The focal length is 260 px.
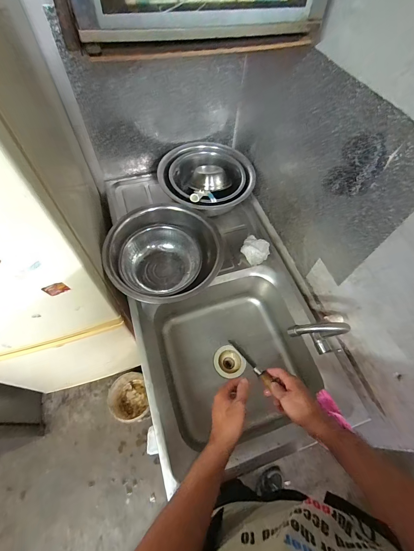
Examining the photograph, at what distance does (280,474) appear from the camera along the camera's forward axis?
121.5 centimetres

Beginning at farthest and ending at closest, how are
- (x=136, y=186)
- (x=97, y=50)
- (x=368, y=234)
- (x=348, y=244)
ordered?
(x=136, y=186) > (x=348, y=244) > (x=368, y=234) > (x=97, y=50)

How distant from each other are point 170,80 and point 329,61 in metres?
0.510

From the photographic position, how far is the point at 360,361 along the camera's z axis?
0.657 m

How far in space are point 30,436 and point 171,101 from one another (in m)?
1.579

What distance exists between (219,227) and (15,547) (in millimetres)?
1530

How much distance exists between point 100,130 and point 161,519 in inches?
39.53

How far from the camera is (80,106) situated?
0.776 meters

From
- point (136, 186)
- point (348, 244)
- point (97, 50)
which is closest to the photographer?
point (97, 50)

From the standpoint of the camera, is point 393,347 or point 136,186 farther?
point 136,186

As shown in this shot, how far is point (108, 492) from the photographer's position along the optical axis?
3.728 ft

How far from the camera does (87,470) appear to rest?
1179 millimetres

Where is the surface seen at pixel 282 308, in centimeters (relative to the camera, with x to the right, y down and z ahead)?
(24.1, 10.5, 82.4)

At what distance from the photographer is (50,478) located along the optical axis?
1.173m

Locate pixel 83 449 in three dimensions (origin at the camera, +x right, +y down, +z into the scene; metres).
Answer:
(-0.582, 0.822, 1.217)

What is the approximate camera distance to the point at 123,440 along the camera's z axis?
4.056 feet

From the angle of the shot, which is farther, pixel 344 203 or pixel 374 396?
pixel 374 396

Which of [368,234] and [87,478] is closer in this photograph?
[368,234]

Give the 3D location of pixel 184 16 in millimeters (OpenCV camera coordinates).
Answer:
(-37, -415, 413)

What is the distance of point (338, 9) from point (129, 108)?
0.612 meters

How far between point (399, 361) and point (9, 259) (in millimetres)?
778

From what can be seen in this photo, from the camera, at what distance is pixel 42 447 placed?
4.031 feet

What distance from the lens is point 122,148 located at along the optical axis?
3.051ft
